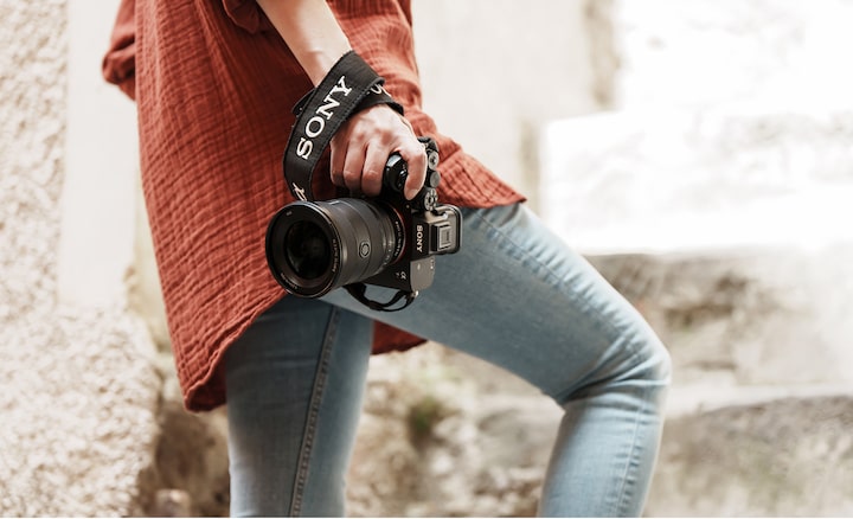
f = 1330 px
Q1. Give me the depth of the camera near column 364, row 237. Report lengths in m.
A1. 0.967

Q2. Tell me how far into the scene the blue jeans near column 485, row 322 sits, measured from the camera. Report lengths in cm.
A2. 111.7

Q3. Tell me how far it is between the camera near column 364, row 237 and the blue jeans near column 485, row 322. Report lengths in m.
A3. 0.189

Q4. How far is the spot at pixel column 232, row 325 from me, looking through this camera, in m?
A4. 1.084

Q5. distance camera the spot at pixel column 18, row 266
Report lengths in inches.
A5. 52.0

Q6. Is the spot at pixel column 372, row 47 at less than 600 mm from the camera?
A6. no

